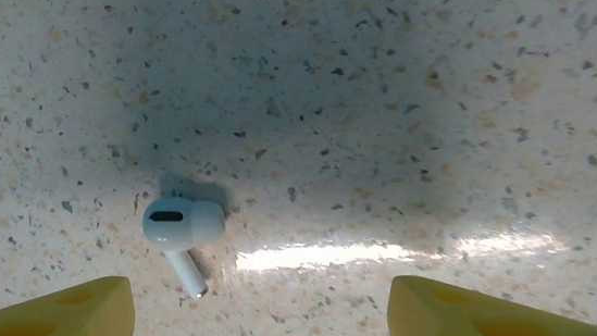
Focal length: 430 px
Operator: Is the loose white earbud at (182, 228) within 0.043 m of the gripper's line of approach?
Robot: yes
Operator: What is the projected distance from the fingertips to the loose white earbud at (182, 228) along the approach direction?
Robot: approximately 0.023 m
